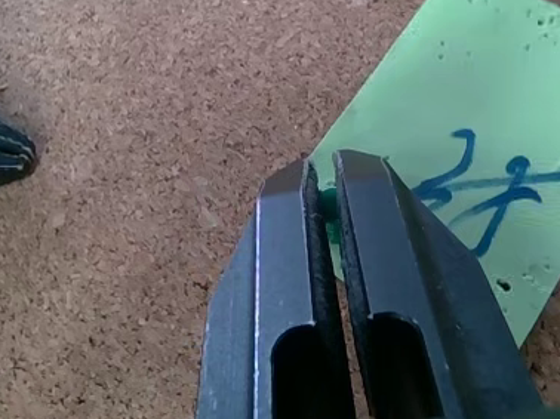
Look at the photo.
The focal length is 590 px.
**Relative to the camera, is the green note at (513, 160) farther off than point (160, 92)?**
Nope.

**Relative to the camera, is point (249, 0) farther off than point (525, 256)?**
Yep.

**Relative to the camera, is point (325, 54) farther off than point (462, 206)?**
Yep.

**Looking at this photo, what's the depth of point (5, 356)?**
Estimated at 0.124 m.

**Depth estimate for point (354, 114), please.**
Around 0.128 m.

